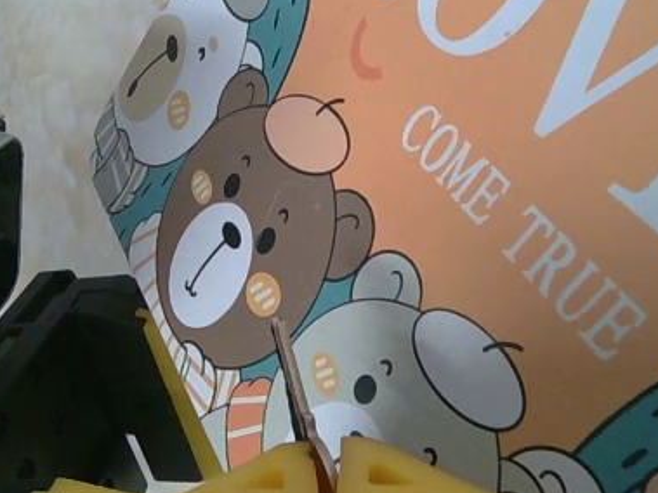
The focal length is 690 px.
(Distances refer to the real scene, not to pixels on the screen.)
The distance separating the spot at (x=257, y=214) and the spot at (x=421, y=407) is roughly 4.8 cm.
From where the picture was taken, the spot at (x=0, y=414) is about 14.8 cm away.
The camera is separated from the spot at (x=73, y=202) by 32.9 cm.
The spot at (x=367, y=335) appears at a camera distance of 10.4 cm.
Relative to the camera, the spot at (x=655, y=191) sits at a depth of 7.6 cm.
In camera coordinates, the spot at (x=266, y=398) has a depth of 11.8 cm.
